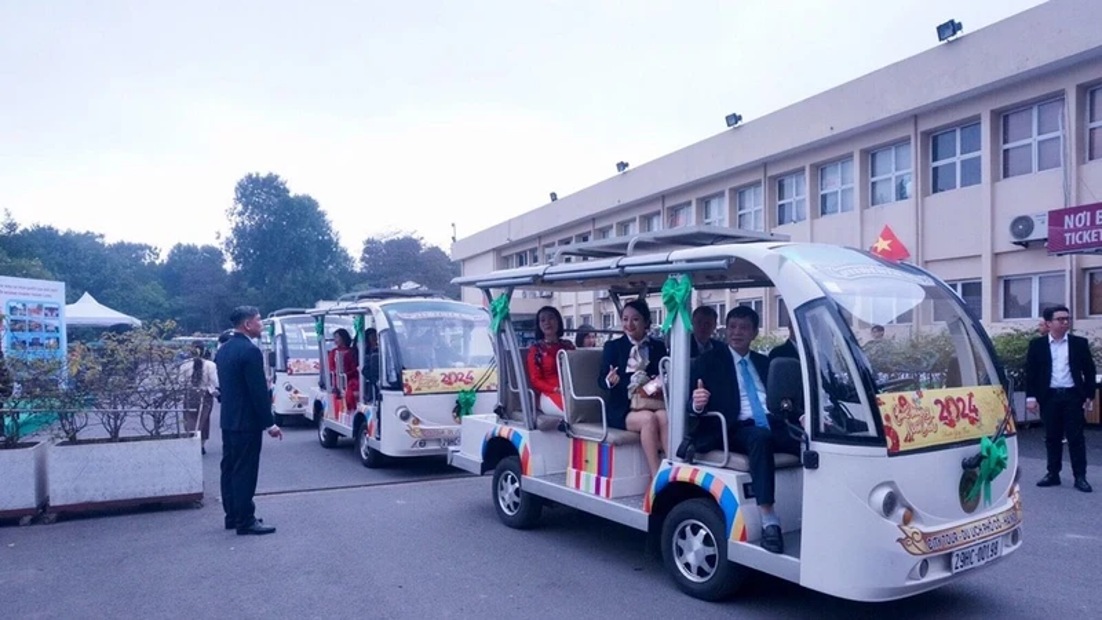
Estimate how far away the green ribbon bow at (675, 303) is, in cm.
548.8
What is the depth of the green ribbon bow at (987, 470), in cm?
465.6
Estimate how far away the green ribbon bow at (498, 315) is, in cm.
750.4
